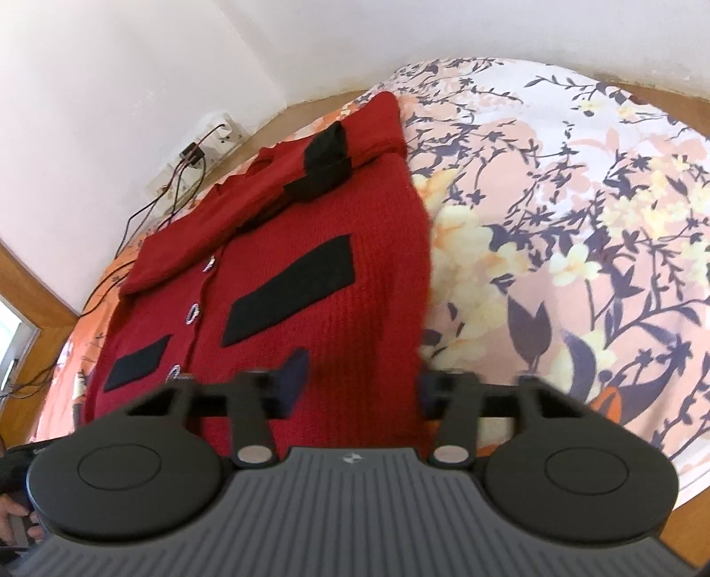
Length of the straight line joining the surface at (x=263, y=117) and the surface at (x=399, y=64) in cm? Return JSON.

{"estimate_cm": 43.9}

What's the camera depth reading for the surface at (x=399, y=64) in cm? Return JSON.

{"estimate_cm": 46.9}

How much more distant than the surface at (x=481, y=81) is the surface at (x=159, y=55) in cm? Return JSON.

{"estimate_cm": 22.4}

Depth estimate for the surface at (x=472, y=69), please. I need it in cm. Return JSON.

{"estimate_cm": 34.0}

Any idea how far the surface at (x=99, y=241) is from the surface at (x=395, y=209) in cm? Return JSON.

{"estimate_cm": 73.3}

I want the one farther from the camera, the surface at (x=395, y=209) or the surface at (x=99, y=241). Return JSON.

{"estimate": "surface at (x=99, y=241)"}

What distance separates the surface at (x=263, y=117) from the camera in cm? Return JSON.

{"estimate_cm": 77.3}

